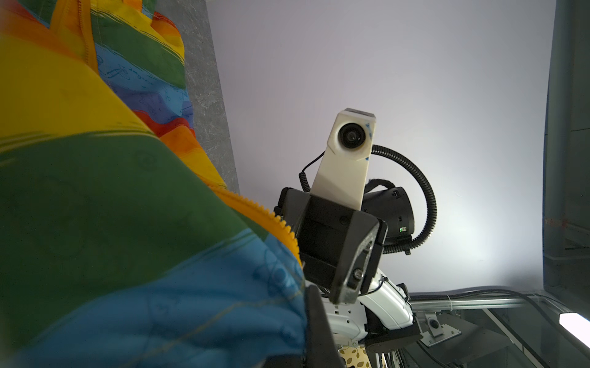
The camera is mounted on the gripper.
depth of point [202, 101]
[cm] I'd estimate 52.2 cm.
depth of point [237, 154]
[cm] I'd estimate 70.9 cm.
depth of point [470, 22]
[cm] I'd estimate 58.7 cm.
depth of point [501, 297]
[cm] I'd estimate 66.5 cm.
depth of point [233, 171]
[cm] I'd estimate 65.2 cm.
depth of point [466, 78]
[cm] I'd estimate 61.5 cm.
